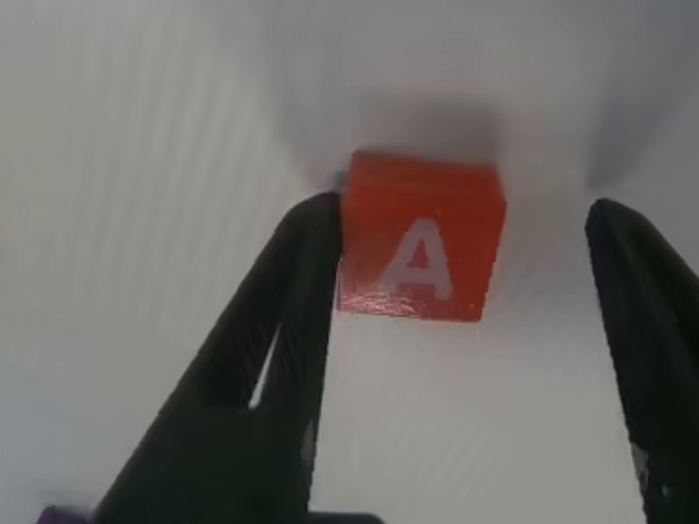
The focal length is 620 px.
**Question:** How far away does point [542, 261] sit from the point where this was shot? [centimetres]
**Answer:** 13.4 centimetres.

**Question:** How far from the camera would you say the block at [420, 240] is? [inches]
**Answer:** 5.2 inches.

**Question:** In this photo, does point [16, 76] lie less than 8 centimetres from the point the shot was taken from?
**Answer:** No.

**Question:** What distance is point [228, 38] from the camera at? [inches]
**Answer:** 4.5 inches.

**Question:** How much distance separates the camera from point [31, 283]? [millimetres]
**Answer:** 146 millimetres.

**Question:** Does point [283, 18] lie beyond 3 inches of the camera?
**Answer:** Yes.

